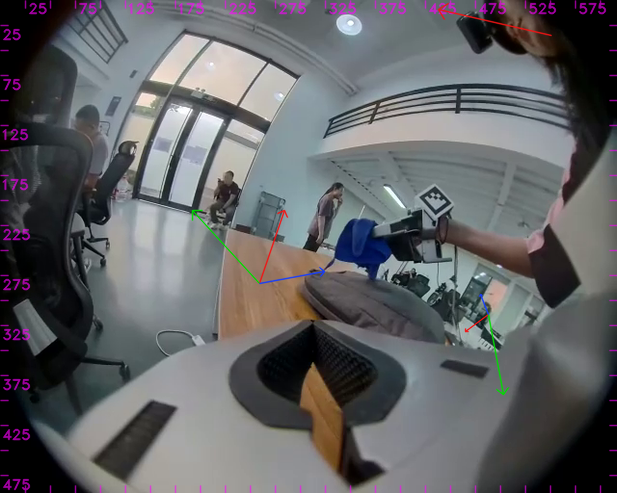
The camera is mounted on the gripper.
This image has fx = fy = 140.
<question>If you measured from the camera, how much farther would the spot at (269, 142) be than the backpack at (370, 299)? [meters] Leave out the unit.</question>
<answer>2.72</answer>
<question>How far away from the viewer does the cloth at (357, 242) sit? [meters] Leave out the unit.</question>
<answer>0.30</answer>
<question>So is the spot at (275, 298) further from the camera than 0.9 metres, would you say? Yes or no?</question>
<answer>No</answer>
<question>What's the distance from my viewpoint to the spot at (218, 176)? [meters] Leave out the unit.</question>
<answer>3.01</answer>
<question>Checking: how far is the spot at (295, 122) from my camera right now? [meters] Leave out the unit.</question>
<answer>3.04</answer>
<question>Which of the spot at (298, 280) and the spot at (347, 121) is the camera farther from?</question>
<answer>spot at (347, 121)</answer>
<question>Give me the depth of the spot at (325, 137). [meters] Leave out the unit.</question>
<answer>3.06</answer>
